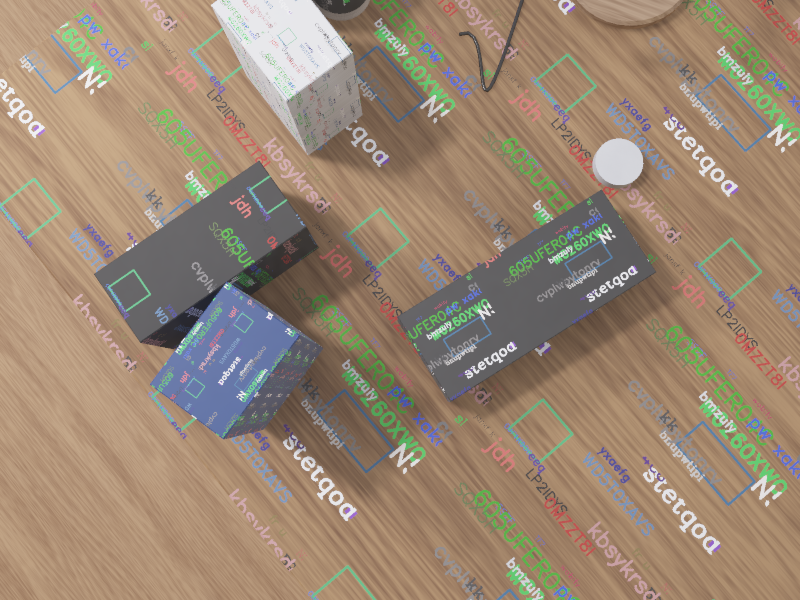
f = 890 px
Question: closer one? the surface at (x=330, y=11) / the box located at (x=236, y=365)
Answer: box located at (x=236, y=365)

Question: What is the true 3D distance from the surface at (x=612, y=330) to the box located at (x=236, y=365), in inches? Number only.
Answer: 13.7

Question: Compute the depth of the surface at (x=124, y=349) in camera coordinates. Give it in inches. Number only.
Answer: 31.1

Question: Please tell me the depth of the surface at (x=673, y=285) as seen from the camera. Give it in inches. Number only.
Answer: 31.2

Question: Which one's further back, the surface at (x=168, y=526) or the surface at (x=77, y=240)?
Answer: surface at (x=168, y=526)

Question: Between the surface at (x=77, y=240) and the surface at (x=168, y=526), how far is it, in inches? Number only.
Answer: 28.4

Question: How far into the scene is the surface at (x=553, y=597), counting from the camera, in inches? Number only.
Answer: 30.1

